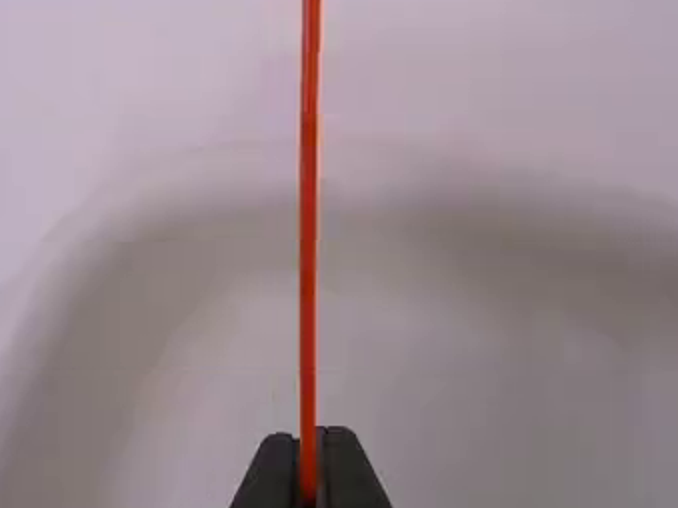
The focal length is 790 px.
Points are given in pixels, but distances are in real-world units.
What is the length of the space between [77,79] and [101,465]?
0.10 m

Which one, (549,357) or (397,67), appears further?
(397,67)

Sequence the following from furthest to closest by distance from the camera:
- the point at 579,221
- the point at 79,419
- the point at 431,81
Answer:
1. the point at 431,81
2. the point at 79,419
3. the point at 579,221

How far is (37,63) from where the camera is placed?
198 millimetres

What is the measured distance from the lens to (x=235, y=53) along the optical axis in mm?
190

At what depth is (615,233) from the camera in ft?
0.43

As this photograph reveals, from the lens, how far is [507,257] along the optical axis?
147 millimetres

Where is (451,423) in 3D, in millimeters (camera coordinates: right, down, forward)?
(22, 34, 161)

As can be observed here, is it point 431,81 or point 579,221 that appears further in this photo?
point 431,81

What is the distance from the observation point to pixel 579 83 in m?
0.18

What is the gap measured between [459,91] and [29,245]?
109 mm

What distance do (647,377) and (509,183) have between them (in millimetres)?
53

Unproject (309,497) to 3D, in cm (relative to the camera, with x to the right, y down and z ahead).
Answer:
(-0.3, 2.4, 7.9)

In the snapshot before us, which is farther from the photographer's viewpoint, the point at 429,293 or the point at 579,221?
the point at 429,293

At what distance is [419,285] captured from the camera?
0.16 metres

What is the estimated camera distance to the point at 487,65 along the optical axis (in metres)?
0.18

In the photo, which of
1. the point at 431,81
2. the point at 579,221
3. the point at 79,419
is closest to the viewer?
the point at 579,221

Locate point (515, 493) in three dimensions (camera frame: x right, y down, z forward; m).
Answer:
(0.034, 0.046, 0.157)

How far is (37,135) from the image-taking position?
194 mm

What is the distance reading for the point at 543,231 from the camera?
134 mm

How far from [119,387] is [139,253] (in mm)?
32

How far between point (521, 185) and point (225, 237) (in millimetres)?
56

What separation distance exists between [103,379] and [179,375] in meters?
0.02
